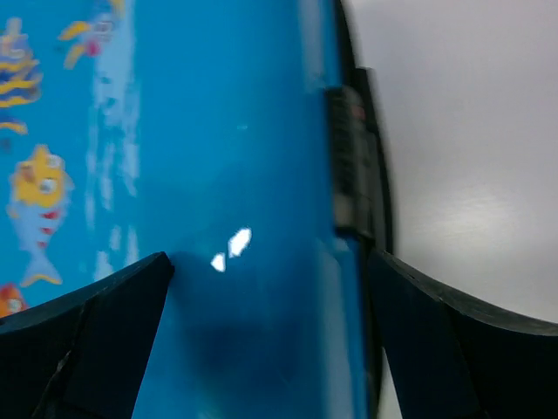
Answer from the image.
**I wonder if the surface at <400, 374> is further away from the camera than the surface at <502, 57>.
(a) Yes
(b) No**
(b) No

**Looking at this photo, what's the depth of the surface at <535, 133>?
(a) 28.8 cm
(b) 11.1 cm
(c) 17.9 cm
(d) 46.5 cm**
(a) 28.8 cm

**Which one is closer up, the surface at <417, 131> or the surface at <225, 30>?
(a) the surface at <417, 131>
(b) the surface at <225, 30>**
(b) the surface at <225, 30>

